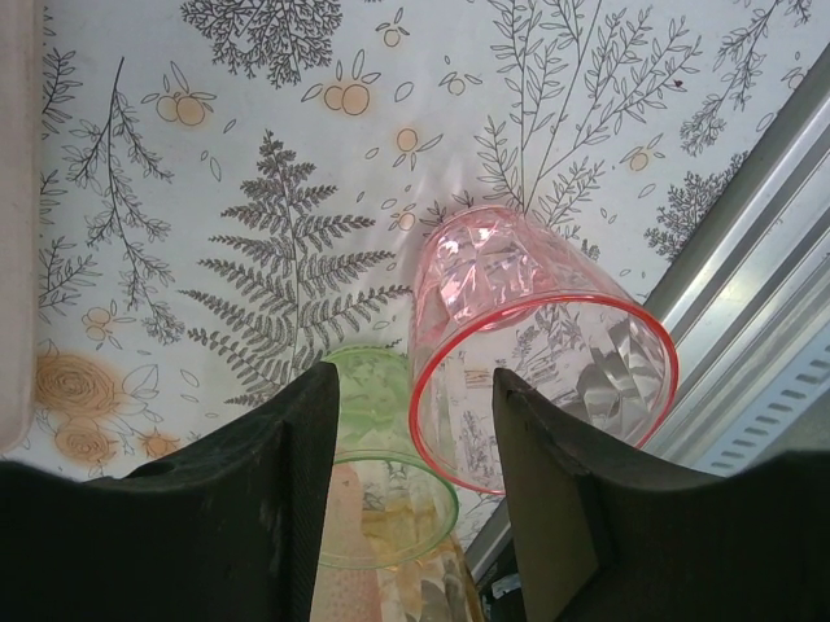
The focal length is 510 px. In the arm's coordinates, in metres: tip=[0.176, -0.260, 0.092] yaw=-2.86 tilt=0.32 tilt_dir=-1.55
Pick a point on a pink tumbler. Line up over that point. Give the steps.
Pink tumbler: at (509, 297)
Going straight down, the gripper lands at: (414, 375)
Offset right in the picture: about 0.026 m
Offset up in the picture: about 0.025 m
Picture right, in the arm's axes = (cos(yaw), sin(yaw)) = (cos(-2.86), sin(-2.86)) = (-0.961, -0.278)
Picture up, in the arm's axes = (-sin(yaw), cos(yaw)) = (0.278, -0.961)
Move = offset right * picture right + offset up * picture up = 0.026 * (-0.961, -0.278) + 0.025 * (0.278, -0.961) = (-0.018, -0.031) m
Target = tip + move = (0.176, -0.260) + (-0.018, -0.031) = (0.158, -0.291) m
Length of the move = sqrt((-0.018)^2 + (-0.031)^2) = 0.036 m
Already lined up (within 0.02 m)? 0.036 >= 0.02, so no
